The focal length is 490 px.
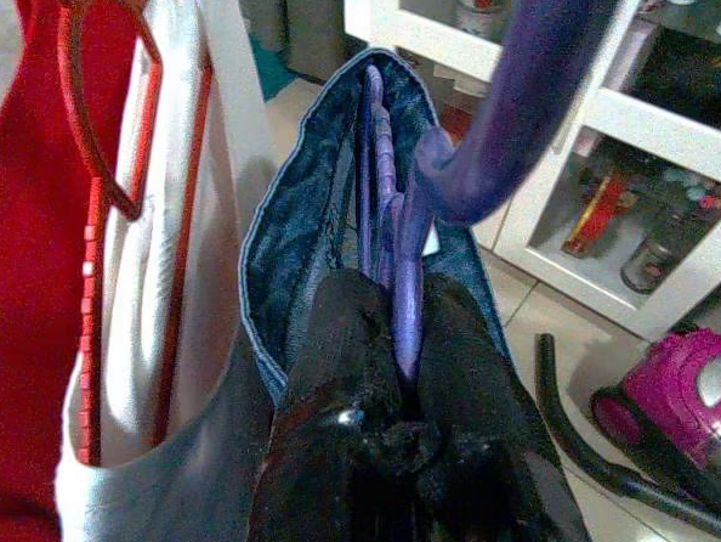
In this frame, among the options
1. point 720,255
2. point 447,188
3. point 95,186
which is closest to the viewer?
point 447,188

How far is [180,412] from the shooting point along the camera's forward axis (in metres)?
0.18

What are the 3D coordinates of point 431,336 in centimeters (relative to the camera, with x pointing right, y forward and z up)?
(1.0, 7.3, -1.0)

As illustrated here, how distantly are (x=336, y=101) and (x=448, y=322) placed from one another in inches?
5.84

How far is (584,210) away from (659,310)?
22.1 cm

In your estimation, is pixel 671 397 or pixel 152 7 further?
pixel 671 397

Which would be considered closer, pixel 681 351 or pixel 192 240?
pixel 192 240

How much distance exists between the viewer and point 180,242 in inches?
6.90

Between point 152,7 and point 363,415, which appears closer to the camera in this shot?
point 363,415

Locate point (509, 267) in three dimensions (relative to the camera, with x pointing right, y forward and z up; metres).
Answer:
(0.317, 1.061, 0.008)

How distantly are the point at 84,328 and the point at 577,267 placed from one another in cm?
97.3

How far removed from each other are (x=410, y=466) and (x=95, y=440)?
120 mm

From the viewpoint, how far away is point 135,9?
17.2cm

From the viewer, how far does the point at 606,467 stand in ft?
2.71

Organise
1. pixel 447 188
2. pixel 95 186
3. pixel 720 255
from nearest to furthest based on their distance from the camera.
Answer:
pixel 447 188 < pixel 95 186 < pixel 720 255

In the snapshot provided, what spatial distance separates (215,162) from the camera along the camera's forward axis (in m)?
0.20

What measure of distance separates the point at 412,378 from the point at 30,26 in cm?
25.3

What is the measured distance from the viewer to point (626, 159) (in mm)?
828

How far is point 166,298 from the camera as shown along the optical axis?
0.17m

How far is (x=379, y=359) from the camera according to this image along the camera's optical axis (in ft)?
0.22

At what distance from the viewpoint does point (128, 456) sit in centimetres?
15.7

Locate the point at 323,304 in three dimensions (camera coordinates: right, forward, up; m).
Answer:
(-0.006, 0.077, -0.005)

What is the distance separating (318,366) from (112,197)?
115 millimetres
